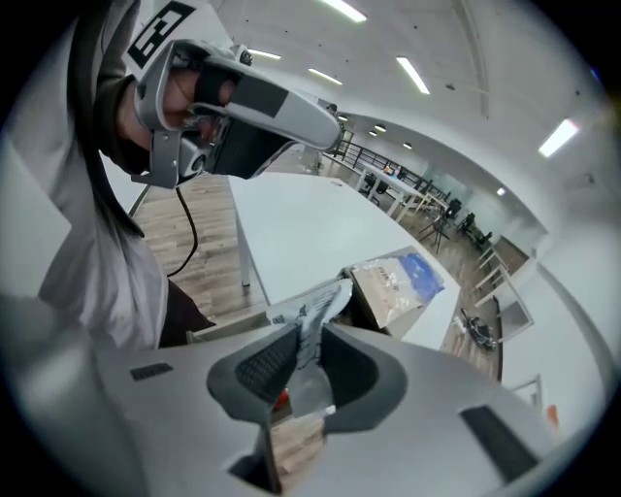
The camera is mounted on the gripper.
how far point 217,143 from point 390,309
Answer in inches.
approx. 10.4 inches
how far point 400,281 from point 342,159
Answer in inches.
approx. 244.4 inches
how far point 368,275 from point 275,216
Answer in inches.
approx. 10.1 inches
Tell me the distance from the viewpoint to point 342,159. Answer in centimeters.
approx. 510.8 centimeters
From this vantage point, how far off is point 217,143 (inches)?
approx. 4.1 inches
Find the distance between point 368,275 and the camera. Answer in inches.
approx. 7.8 inches
